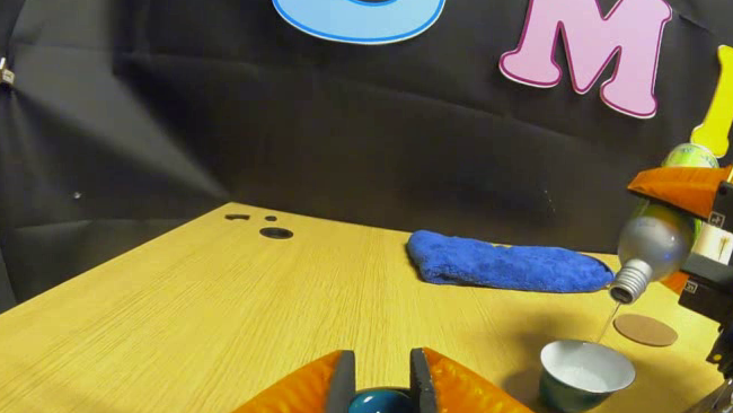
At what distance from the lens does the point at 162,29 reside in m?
0.486

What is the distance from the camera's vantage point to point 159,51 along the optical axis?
503mm

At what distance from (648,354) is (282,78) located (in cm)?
68.1

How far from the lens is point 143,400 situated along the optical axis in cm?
15.9

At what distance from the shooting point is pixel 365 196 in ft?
2.120

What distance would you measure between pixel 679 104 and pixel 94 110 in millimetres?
1157

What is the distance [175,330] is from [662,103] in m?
0.876

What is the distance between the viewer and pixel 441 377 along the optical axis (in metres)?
0.113

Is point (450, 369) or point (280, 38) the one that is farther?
point (280, 38)

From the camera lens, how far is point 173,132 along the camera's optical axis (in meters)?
0.579

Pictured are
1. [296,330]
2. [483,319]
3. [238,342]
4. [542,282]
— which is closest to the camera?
[238,342]

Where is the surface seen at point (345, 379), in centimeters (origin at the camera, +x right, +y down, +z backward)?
(-0.8, 7.0, -11.5)

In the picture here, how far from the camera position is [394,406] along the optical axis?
0.105 metres

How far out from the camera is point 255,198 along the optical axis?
2.176ft

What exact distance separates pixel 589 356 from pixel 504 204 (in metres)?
0.440

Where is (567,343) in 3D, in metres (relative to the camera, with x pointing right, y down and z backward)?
(0.160, 0.128, -0.239)

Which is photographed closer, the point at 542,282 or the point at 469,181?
the point at 542,282

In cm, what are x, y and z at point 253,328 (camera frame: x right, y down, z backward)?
(-9.6, 11.7, -27.9)

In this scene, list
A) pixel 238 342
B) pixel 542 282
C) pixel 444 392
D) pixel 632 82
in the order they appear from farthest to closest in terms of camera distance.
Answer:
pixel 632 82, pixel 542 282, pixel 238 342, pixel 444 392

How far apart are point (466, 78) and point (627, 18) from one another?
0.383 meters

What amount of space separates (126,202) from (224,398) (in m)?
0.549

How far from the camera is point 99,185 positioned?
1.758 feet

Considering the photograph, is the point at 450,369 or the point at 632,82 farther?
the point at 632,82
